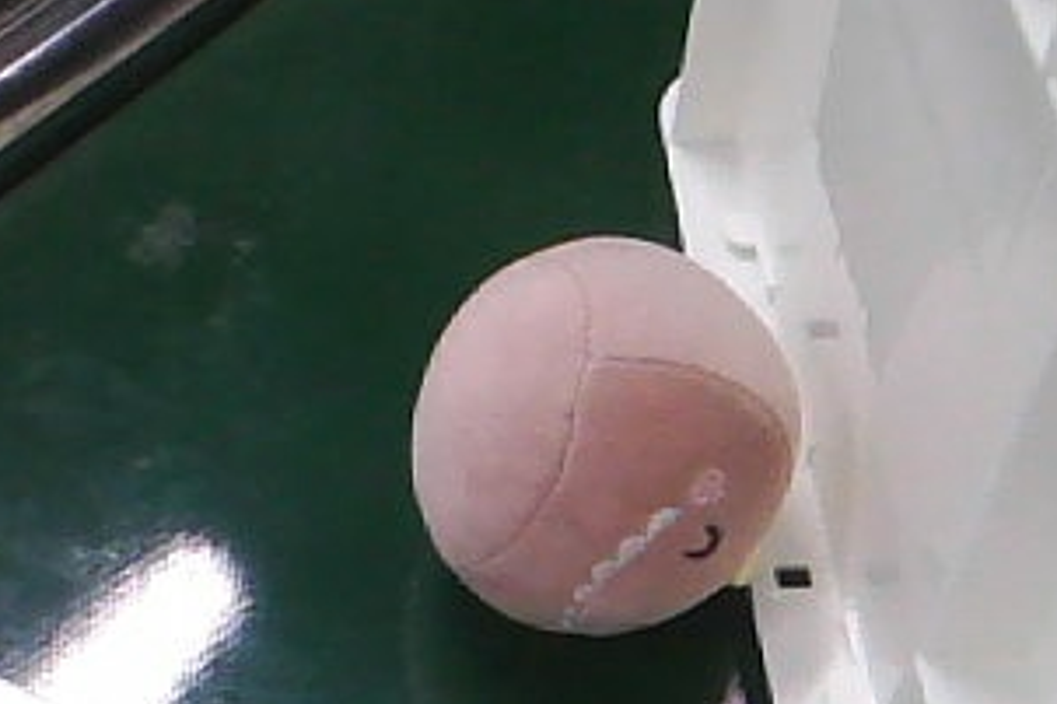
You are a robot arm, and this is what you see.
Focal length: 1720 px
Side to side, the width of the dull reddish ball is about 7.6cm.
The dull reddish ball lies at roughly 32.8cm from the camera.
